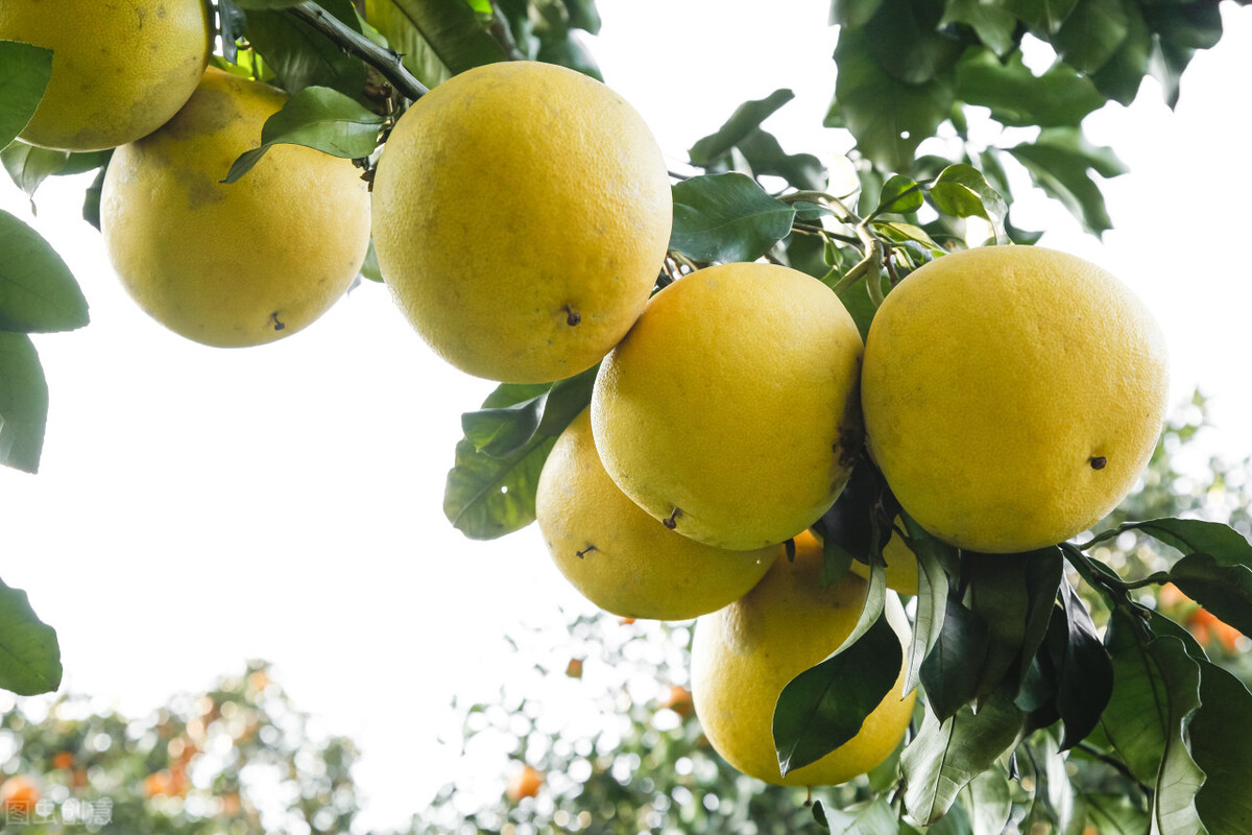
Can you tell how far the pomelo on branch at pixel (521, 219) is from the camera? Roughly is fine.
Answer: 52cm
Please report the distance between the lens and the surface at (1035, 328). Roughly is fine.
Answer: 52cm
What's the straight distance from the pomelo on branch at pixel (521, 219) over to the surface at (943, 449)? Roughly is fine.
Answer: 22cm
Compute the norm of the vector from the surface at (570, 118) to the surface at (1035, 328). Roughly is fine.
Answer: 24cm
What depth does the camera see the surface at (943, 449) at? Roughly is fine.
Answer: 53cm
